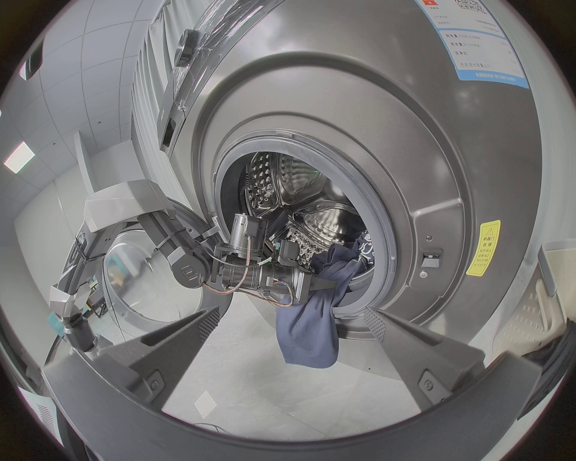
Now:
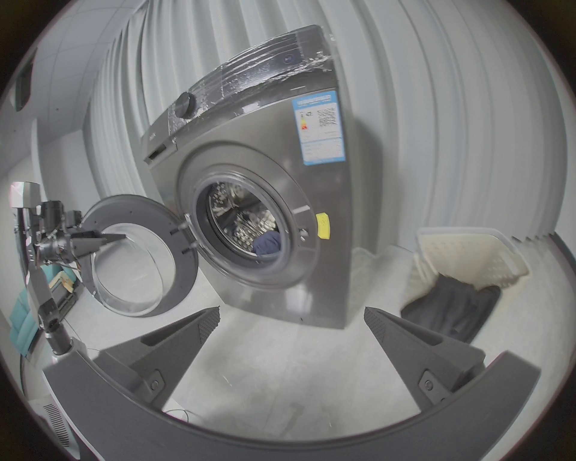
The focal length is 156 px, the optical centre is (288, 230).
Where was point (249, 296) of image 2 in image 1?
hidden
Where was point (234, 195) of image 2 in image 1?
[282, 190]
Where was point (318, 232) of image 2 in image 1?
[470, 264]
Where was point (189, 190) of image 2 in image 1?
[210, 180]
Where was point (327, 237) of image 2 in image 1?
[480, 273]
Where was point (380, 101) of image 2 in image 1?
out of view
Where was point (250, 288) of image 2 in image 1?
hidden
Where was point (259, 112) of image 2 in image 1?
out of view
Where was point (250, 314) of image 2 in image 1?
hidden
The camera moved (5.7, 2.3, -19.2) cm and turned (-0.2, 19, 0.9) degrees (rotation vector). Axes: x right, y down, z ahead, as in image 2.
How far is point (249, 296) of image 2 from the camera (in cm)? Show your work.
Same point in image 1: hidden, so can't triangulate
Depth by eye ≈ 58.8 cm
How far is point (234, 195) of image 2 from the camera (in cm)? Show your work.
Same point in image 1: (282, 190)
Lens distortion: small
Corrected for the turn = (282, 190) rotated by (0.2, -19, -0.9) degrees = (227, 187)
Parallax in y = 187 − 195 = -8 px, too small to triangulate
Depth by eye ≈ 74.9 cm
